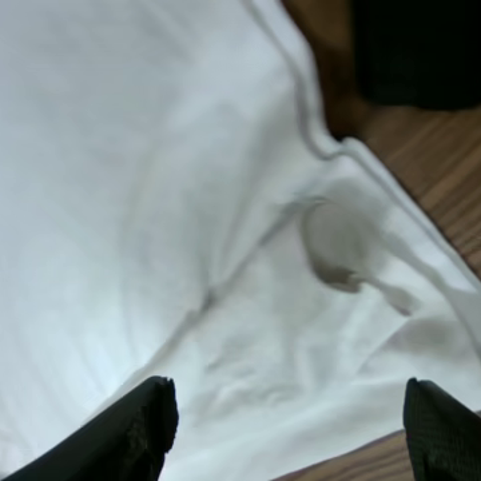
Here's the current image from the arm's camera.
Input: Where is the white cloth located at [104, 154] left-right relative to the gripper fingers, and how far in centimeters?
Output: 7.8 left
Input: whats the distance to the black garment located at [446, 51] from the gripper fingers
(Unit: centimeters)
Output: 9.2
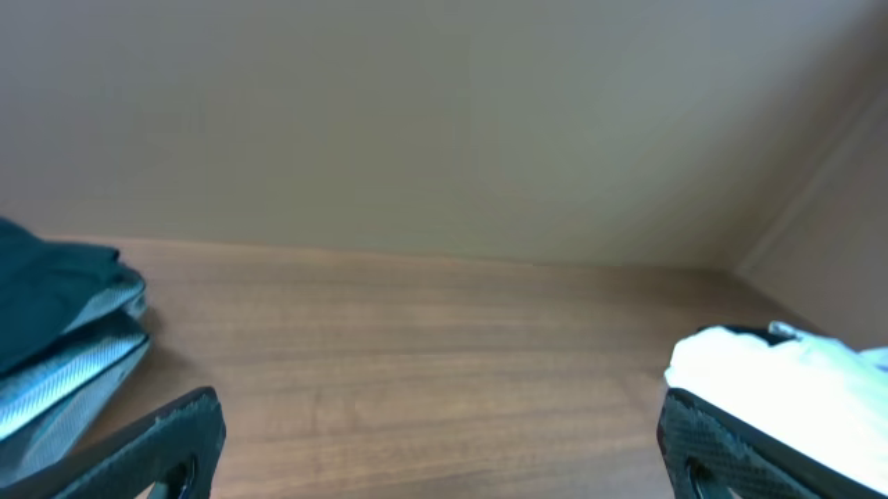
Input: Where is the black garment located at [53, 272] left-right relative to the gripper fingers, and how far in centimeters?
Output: 29.2 left
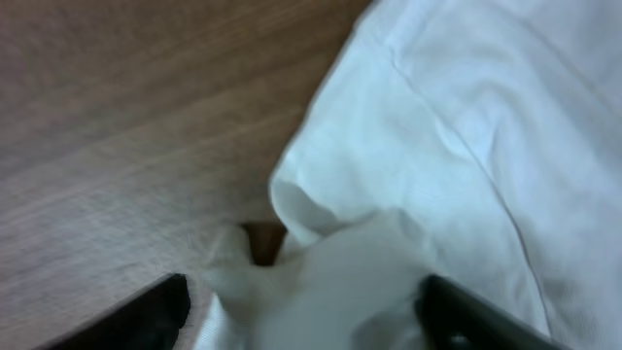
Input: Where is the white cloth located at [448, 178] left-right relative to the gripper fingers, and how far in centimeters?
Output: 4.4 right
